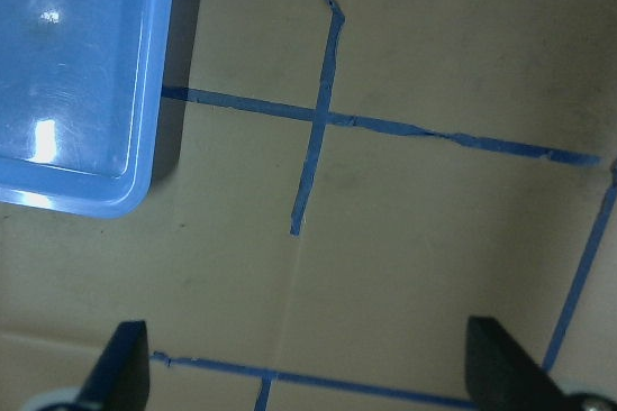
Question: What vertical correction in the tool frame aligns the tool tip with the blue tray at (36,116)? (in cm)
Answer: up: 5.0

Question: how much do we shift the wrist sideways to center the fingers on the blue tray at (36,116)
(in cm)
Answer: left: 19.2

Question: if the hand moves 40 cm straight ahead, does it still fall short of the blue tray at (36,116)
Answer: no

